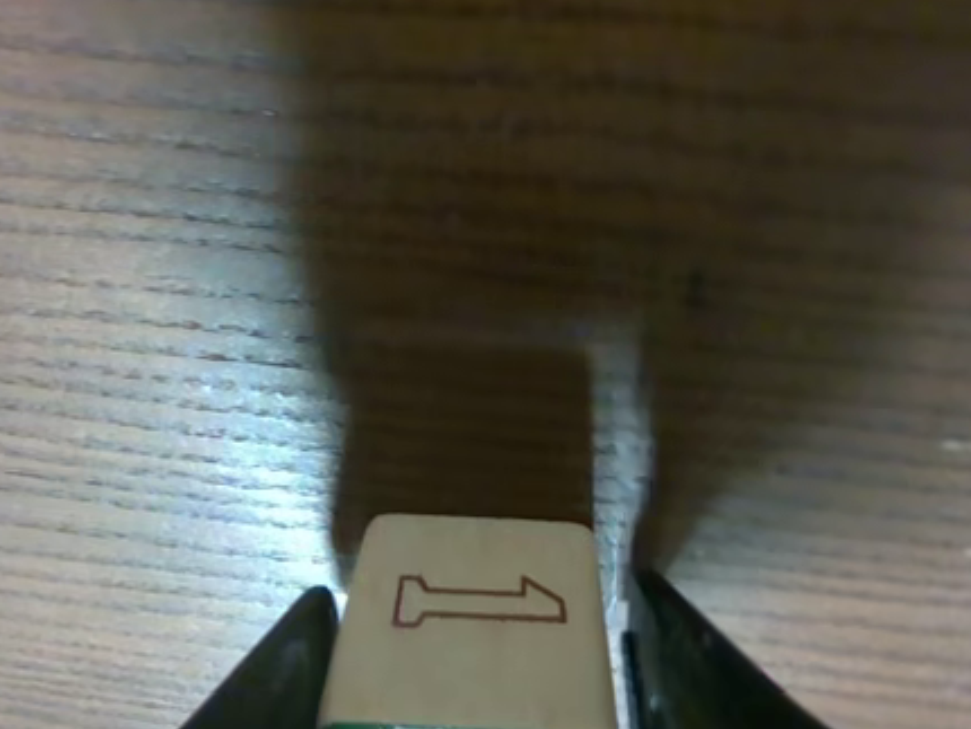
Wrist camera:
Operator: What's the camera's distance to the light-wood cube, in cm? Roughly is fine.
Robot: 8
